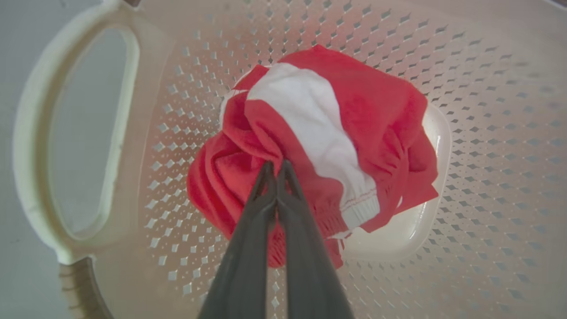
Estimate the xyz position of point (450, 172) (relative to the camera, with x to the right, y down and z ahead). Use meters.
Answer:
(0.184, 0.020, 0.234)

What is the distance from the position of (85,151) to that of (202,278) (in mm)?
240

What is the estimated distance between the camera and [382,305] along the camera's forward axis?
0.651 ft

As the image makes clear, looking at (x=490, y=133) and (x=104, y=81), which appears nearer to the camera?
(x=490, y=133)

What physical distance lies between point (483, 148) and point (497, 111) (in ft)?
0.13

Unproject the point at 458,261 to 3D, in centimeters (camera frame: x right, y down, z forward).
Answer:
(16.7, 10.2, 20.0)

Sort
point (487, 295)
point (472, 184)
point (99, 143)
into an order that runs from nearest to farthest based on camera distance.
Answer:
1. point (487, 295)
2. point (472, 184)
3. point (99, 143)

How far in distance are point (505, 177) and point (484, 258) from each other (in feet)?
0.24

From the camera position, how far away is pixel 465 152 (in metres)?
0.22

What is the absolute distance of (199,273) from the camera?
16.6 cm

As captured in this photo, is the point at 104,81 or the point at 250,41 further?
the point at 104,81

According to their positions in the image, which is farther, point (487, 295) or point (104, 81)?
point (104, 81)

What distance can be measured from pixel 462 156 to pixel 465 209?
0.177 ft

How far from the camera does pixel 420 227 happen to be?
0.25m

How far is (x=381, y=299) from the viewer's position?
20.4 centimetres

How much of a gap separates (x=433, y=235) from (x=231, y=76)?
0.27m

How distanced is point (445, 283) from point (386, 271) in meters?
0.06

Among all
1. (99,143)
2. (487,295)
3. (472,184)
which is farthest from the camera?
(99,143)

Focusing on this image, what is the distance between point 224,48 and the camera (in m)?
0.17

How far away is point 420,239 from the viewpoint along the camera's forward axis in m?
0.25

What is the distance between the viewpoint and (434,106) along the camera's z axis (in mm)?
222

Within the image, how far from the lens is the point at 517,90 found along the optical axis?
0.15 meters

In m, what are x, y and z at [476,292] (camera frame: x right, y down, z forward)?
(0.163, 0.116, 0.174)
